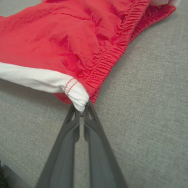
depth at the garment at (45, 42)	6.8 inches.
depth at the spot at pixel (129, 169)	4.0 inches.
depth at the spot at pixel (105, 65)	5.5 inches.
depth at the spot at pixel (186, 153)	4.0 inches.
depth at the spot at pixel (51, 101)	5.7 inches.
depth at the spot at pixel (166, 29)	6.3 inches.
